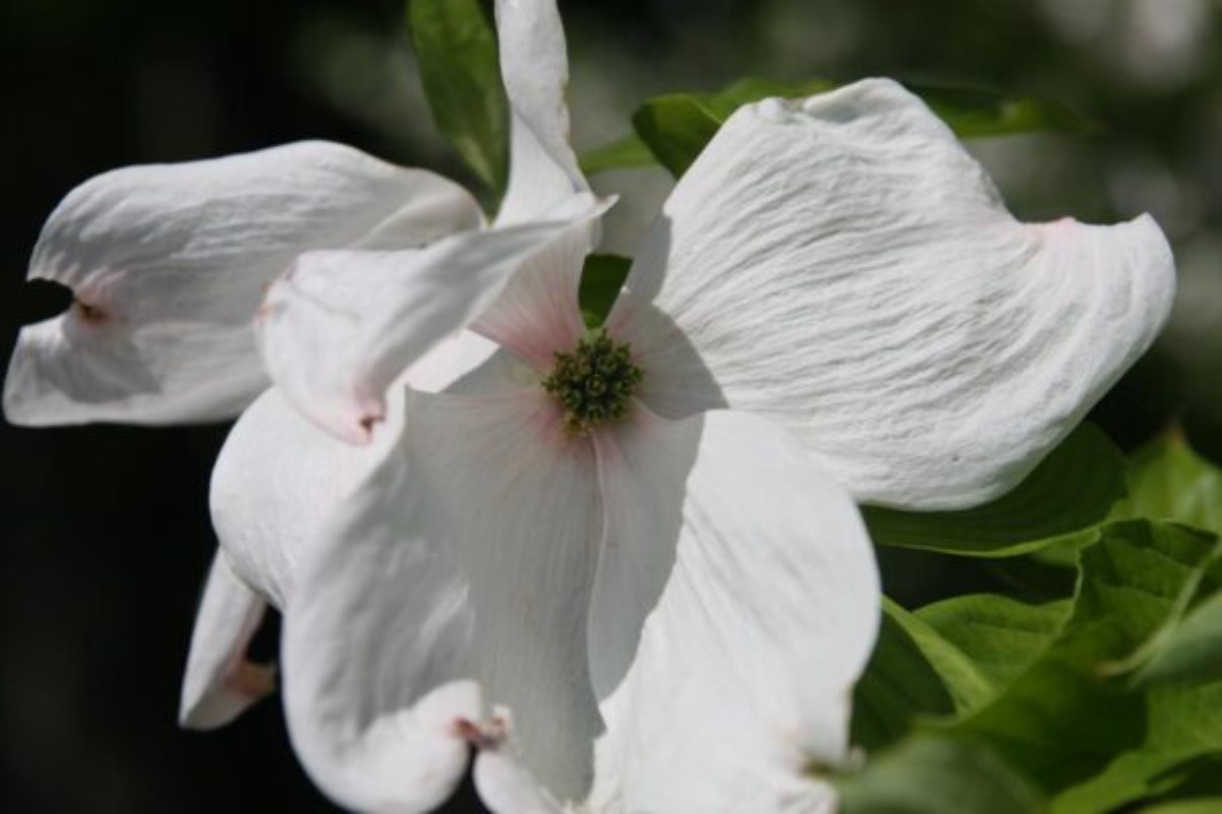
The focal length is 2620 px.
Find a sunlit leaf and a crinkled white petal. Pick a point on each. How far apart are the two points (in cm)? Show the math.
Sunlit leaf: at (1023, 507), depth ≈ 23.3 cm
Crinkled white petal: at (884, 300), depth ≈ 22.0 cm
Gap in the image plane ≈ 2.3 cm
Depth gap = 23.3 - 22.0 = 1.3 cm
Total distance = sqrt(gap in the image plane^2 + depth gap^2) = sqrt(2.3^2 + 1.3^2) = 2.6 cm
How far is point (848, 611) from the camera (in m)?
0.205
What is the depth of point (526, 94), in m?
0.224
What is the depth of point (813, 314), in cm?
22.3
